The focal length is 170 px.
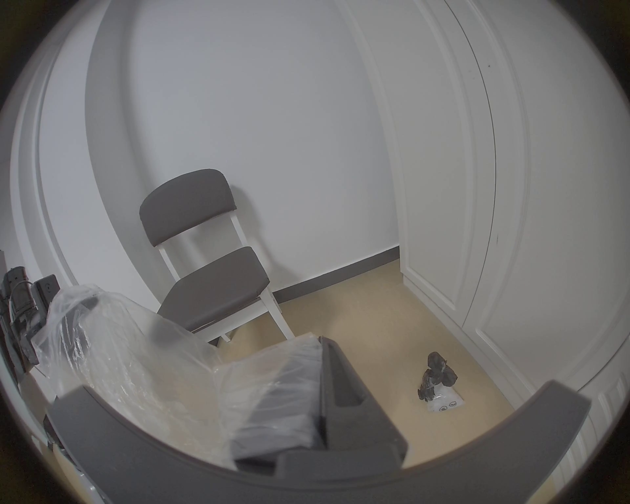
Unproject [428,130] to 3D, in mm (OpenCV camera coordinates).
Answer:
(292, -319, 329)

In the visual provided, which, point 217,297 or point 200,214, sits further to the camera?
point 200,214

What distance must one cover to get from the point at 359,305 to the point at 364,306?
2.5cm

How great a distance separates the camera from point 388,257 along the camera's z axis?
999 millimetres

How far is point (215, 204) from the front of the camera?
58.3cm

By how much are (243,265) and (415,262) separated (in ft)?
2.136

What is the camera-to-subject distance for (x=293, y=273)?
922mm

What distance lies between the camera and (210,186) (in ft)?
1.844

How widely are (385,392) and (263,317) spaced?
708 millimetres

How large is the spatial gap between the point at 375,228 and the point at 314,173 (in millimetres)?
439

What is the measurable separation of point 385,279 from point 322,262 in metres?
0.368

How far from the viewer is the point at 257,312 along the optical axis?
0.423m

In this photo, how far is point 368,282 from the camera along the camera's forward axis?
927 millimetres

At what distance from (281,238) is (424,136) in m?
0.706

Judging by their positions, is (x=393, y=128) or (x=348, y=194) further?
(x=348, y=194)

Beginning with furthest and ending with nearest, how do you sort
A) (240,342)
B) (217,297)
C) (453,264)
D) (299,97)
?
(240,342) > (299,97) > (453,264) > (217,297)

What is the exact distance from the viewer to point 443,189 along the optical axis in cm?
37.3

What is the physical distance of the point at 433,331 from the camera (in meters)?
0.551

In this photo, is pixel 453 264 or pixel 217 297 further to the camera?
pixel 453 264

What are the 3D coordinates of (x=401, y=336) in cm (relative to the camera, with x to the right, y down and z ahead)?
(34.2, 33.0, 58.8)

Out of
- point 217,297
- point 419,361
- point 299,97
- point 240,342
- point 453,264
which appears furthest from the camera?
point 240,342

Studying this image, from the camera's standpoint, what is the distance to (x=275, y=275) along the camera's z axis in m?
0.907

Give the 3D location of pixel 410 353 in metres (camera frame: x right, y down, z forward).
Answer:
(0.348, 0.365, 0.516)
